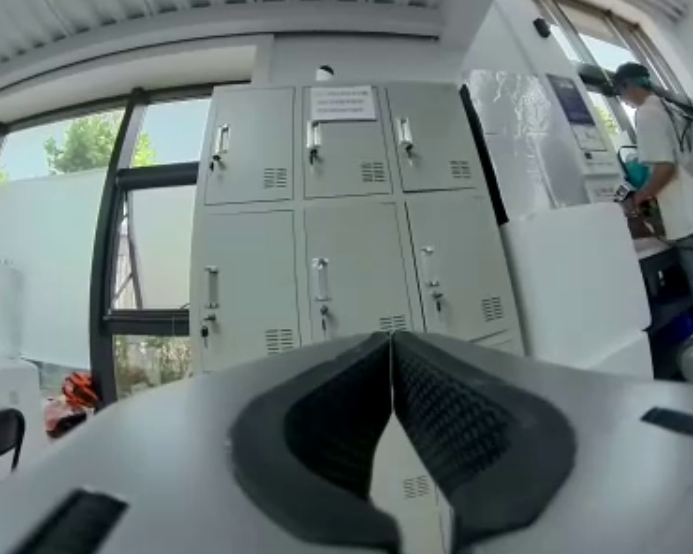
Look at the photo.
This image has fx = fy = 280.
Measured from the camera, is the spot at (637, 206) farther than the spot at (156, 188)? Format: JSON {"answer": false}
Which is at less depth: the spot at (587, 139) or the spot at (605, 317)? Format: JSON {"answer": "spot at (605, 317)"}
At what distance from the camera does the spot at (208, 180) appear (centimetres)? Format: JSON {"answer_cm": 74.7}
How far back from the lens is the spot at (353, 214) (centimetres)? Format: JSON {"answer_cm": 74.9}
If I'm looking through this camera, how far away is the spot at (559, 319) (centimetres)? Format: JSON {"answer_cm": 67.6}
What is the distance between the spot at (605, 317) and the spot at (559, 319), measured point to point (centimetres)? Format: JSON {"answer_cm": 19.3}
